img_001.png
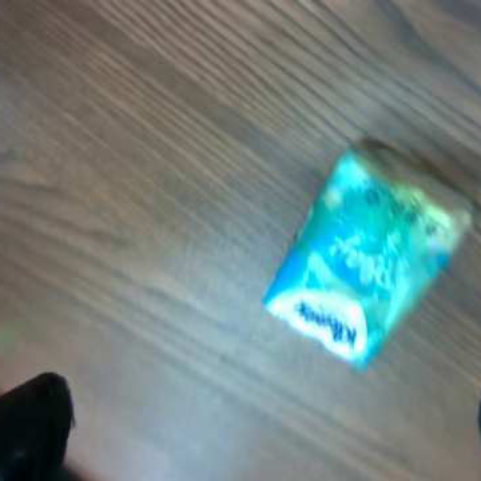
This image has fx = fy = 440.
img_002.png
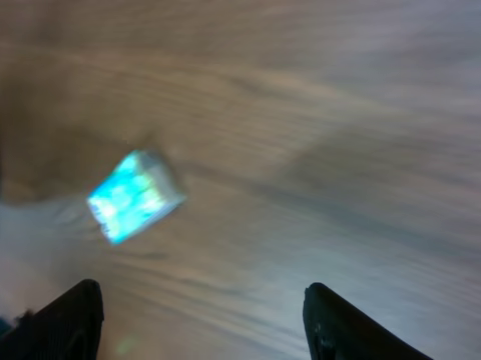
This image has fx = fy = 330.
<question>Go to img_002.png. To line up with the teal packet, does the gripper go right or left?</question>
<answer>left</answer>
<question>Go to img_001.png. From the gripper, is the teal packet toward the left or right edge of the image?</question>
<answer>right</answer>
